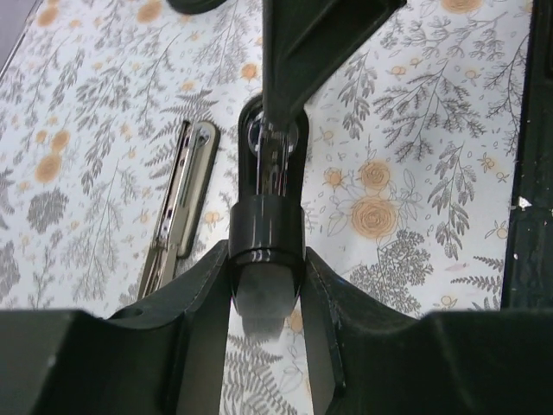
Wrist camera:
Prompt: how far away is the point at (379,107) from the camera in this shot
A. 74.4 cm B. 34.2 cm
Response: B.

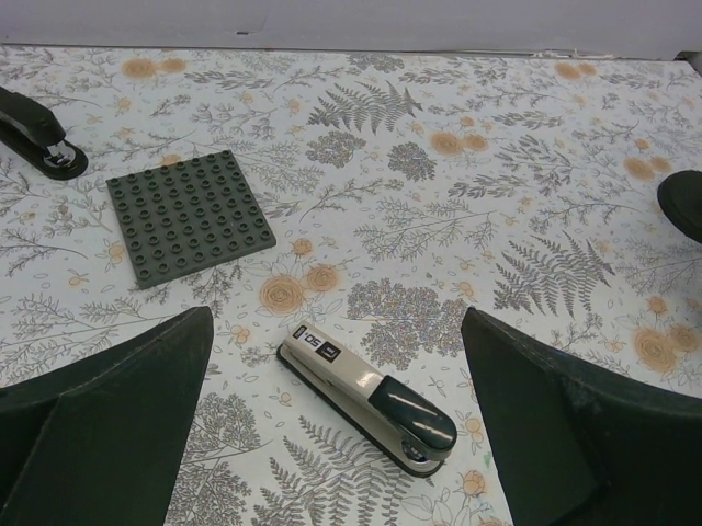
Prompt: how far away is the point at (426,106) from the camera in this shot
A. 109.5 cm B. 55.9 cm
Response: B.

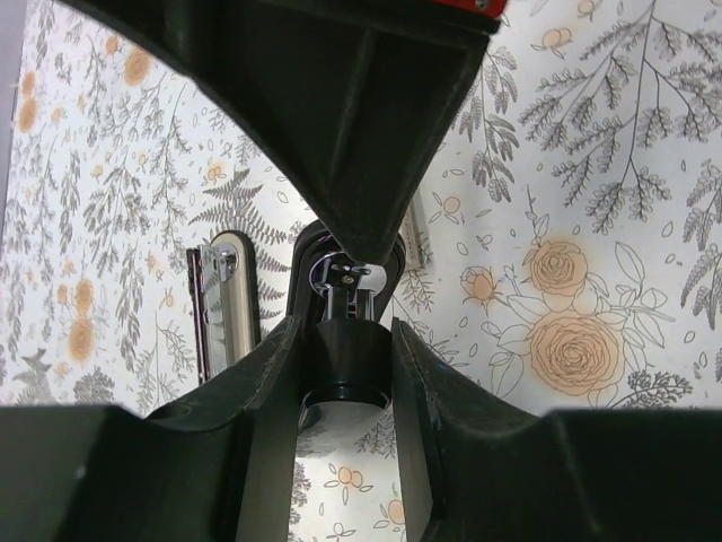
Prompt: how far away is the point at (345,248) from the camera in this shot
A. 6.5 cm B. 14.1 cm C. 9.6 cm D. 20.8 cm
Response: B.

